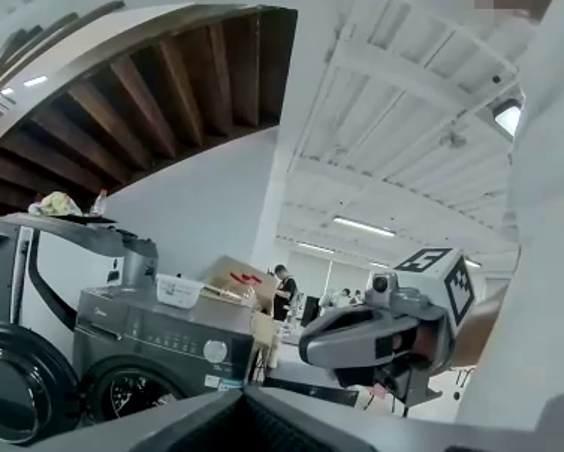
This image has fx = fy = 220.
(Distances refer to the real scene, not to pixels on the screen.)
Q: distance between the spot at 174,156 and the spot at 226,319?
1.88 metres
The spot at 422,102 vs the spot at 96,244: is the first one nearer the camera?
No
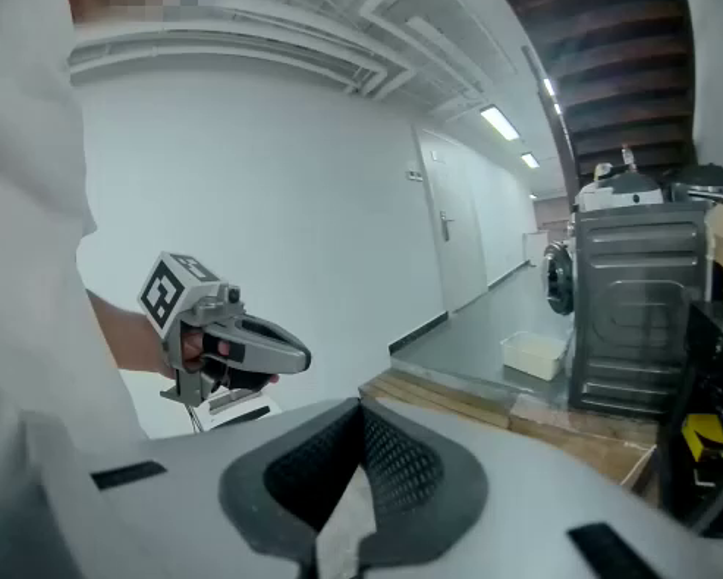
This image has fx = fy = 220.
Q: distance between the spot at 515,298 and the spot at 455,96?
2.49 metres
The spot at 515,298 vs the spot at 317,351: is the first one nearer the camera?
No
